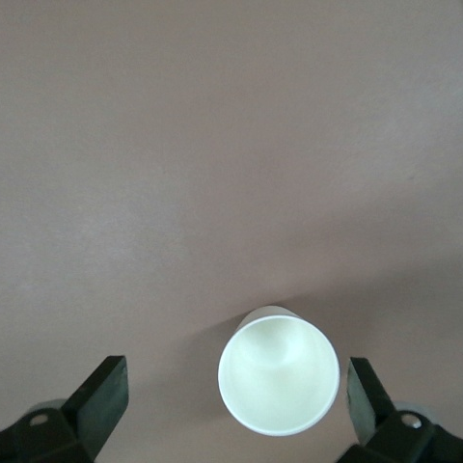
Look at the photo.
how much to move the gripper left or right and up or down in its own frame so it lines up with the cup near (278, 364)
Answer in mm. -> Go 25 millimeters right and 60 millimeters down.
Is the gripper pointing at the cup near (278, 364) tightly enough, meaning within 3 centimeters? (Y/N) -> N
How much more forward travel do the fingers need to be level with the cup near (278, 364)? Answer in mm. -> The cup near (278, 364): 147 millimeters.
